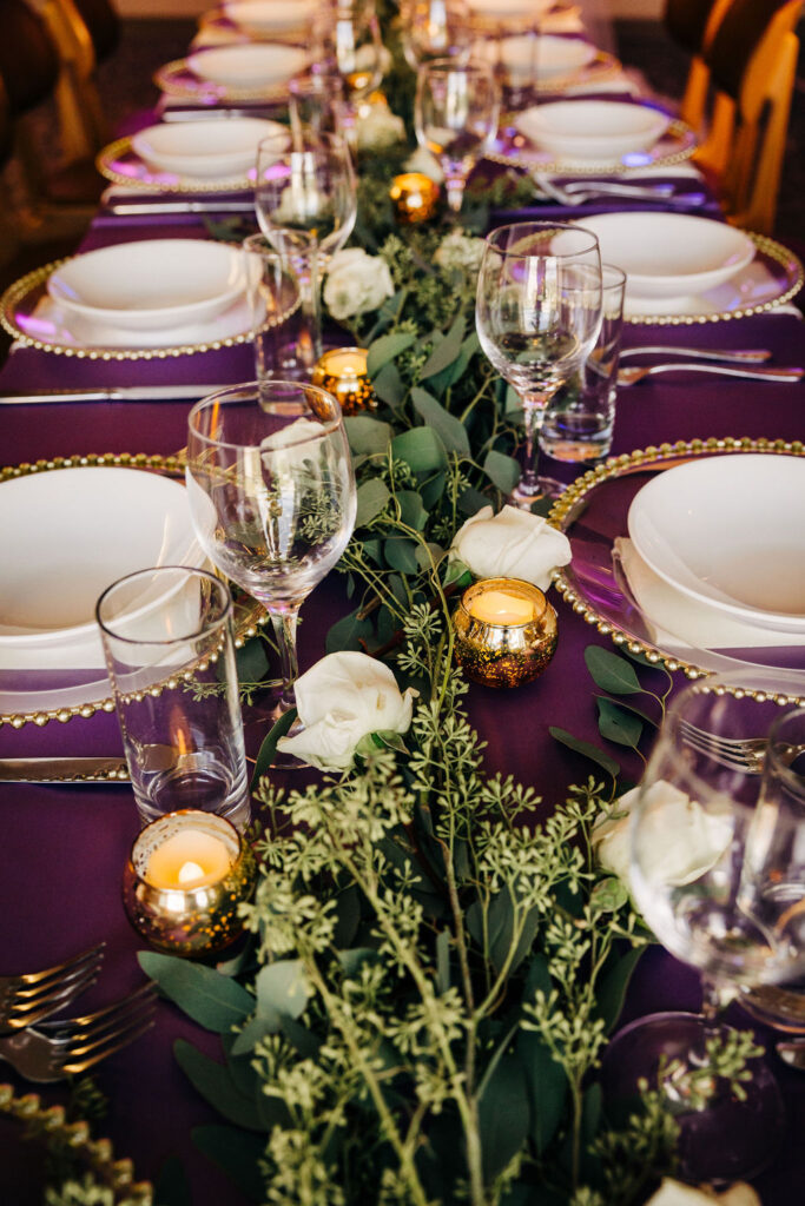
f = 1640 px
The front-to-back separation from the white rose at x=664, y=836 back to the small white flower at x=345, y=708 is 0.12 m.
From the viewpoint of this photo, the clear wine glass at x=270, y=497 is 0.92 m away.
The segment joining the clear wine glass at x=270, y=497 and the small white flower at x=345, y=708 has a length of 0.14 m.
